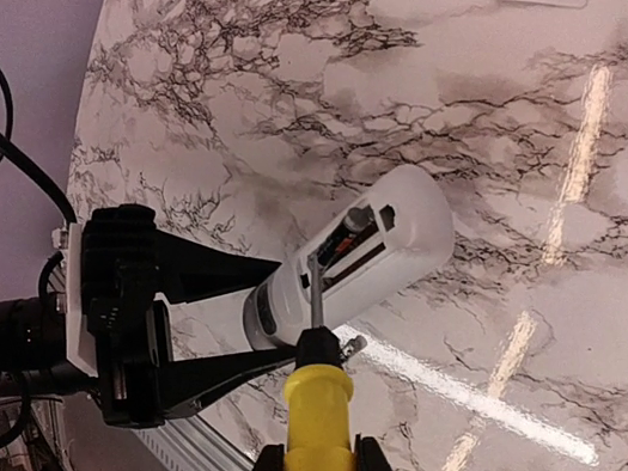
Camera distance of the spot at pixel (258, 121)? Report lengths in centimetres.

Approximately 33.3 centimetres.

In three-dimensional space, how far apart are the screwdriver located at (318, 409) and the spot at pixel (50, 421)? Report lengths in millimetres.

Approximately 1030 millimetres.

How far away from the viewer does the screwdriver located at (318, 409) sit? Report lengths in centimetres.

Approximately 9.1 centimetres.

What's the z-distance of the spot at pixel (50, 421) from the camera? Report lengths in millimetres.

Approximately 789 millimetres.

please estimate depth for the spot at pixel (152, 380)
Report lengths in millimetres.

Approximately 175 millimetres.

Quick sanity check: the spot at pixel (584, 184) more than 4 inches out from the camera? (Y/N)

Y.

